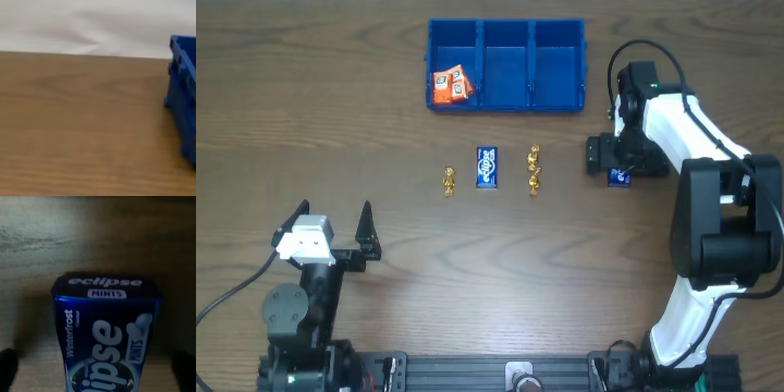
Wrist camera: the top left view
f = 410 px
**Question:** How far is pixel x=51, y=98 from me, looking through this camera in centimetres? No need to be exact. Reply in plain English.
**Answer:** That's 50 cm.

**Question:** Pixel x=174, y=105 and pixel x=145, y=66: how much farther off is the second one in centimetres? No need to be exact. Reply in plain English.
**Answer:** About 14 cm.

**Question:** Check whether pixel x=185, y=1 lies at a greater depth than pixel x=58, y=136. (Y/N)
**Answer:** Y

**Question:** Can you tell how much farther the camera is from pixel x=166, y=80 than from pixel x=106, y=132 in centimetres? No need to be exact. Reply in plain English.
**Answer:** The gap is 13 cm.

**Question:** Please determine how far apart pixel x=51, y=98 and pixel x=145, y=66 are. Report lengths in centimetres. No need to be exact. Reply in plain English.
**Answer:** Straight line: 17 cm.

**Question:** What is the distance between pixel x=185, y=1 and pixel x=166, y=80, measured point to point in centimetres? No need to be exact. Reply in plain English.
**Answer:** The distance is about 11 cm.

